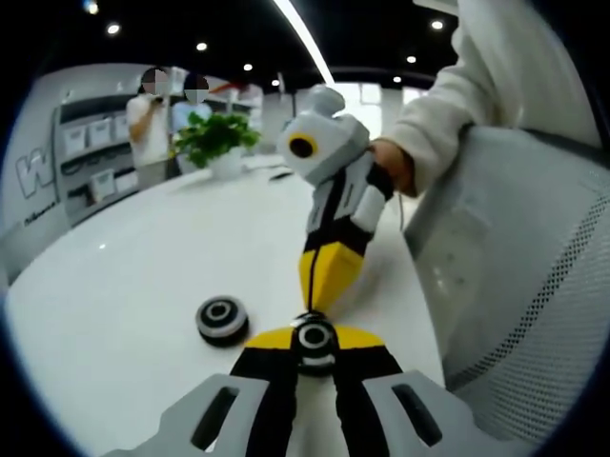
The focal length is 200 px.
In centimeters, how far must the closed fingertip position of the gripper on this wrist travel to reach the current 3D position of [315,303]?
1.8

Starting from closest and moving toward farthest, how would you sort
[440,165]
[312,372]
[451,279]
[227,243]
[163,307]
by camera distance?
[312,372]
[163,307]
[451,279]
[440,165]
[227,243]

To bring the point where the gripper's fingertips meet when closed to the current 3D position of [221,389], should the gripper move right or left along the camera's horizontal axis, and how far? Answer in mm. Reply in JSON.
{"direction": "left", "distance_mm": 32}

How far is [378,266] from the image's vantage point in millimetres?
215

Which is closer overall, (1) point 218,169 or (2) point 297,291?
(2) point 297,291

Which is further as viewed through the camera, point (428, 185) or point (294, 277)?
point (428, 185)

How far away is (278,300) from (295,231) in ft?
0.46

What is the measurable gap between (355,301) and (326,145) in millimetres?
138

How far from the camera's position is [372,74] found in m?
3.67

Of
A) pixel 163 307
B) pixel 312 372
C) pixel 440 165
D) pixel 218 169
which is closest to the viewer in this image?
pixel 312 372

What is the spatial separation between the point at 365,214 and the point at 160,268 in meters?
0.26

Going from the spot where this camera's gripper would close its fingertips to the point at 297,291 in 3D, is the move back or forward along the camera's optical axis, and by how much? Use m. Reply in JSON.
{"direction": "forward", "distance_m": 0.068}

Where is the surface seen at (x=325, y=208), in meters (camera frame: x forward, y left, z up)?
(0.179, -0.014, 0.022)

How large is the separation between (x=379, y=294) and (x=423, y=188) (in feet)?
0.49

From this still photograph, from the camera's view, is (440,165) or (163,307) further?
(440,165)

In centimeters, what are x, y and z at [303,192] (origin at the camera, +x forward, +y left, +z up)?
(49.8, 1.4, 10.2)

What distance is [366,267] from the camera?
21.5cm

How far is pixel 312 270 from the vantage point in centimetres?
14.6

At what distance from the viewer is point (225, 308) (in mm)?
139

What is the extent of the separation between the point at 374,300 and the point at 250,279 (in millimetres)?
125

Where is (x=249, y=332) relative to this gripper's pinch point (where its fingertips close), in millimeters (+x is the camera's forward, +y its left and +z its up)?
(24, 50, -19)

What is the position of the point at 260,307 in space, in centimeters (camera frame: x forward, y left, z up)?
(16.5, 4.2, -6.5)

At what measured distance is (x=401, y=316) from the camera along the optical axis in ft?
0.48

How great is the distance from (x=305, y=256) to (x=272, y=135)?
5.00 metres

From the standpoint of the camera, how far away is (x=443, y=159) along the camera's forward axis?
0.21m

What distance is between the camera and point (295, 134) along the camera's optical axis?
0.16 metres

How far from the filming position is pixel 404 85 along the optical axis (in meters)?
3.62
